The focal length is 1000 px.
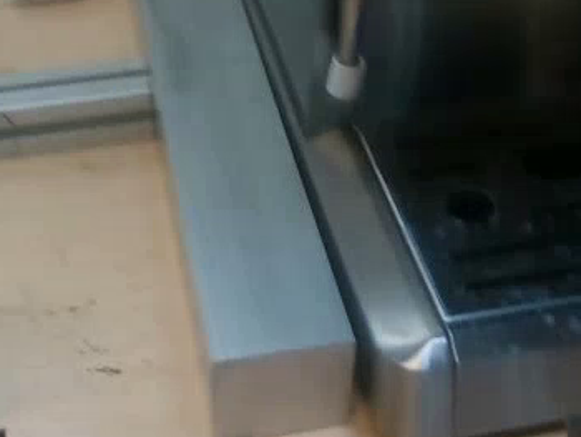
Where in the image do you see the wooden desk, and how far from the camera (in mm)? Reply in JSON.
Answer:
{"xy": [82, 343], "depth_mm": 403}

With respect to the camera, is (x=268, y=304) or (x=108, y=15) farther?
(x=108, y=15)

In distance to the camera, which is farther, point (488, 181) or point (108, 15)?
point (108, 15)

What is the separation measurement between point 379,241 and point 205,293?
0.07 meters

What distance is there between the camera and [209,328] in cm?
34.7

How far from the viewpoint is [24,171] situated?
1.558 ft

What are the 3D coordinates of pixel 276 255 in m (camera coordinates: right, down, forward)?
(-0.005, 0.014, 0.373)

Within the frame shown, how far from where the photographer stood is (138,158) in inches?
19.01

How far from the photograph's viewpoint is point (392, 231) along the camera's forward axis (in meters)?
0.38

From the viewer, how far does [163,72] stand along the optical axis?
0.45 metres

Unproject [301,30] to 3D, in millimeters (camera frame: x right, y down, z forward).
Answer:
(4, -78, 424)

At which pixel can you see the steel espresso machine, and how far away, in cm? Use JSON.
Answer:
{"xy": [500, 361], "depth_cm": 34.0}

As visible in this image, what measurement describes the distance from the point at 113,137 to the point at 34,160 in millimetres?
39

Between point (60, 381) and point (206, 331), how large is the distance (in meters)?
0.08

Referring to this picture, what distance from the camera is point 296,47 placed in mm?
436

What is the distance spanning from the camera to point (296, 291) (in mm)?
360

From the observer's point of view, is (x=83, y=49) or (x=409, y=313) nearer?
(x=409, y=313)

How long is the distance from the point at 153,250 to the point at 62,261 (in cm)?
4.0

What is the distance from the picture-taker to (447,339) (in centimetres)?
34.1
